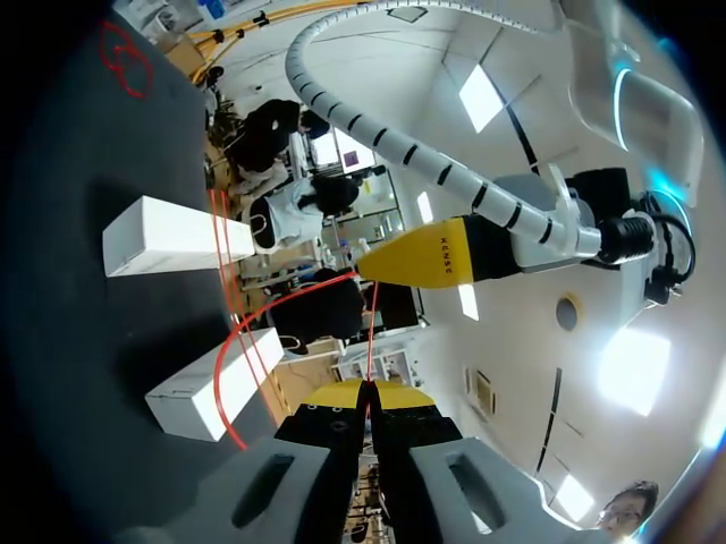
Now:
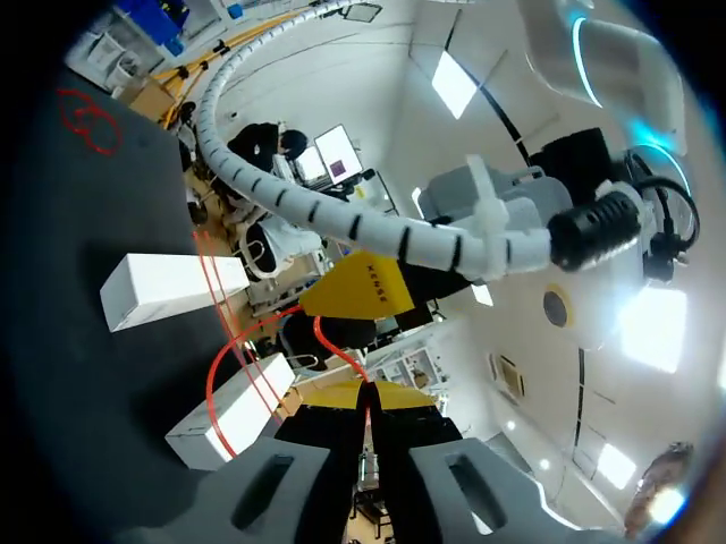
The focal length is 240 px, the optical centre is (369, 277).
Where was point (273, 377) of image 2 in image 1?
[264, 351]
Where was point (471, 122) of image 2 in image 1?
[491, 139]
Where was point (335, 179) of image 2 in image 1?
[346, 169]
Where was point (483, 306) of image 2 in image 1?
[469, 319]
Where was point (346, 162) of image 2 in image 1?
[360, 154]
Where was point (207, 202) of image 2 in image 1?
[216, 168]
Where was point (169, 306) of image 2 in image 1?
[174, 259]
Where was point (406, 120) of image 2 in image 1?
[426, 124]
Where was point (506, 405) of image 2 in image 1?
[475, 420]
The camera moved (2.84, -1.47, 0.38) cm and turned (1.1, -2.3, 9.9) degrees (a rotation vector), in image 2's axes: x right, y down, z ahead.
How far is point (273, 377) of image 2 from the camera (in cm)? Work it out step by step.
Same point in image 1: (264, 351)
Lens distortion: too large to triangulate
Depth by eye ≈ 37.6 cm
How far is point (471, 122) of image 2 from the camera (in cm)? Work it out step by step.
Same point in image 1: (491, 139)
Lens distortion: too large to triangulate
Depth by eye ≈ 194.4 cm
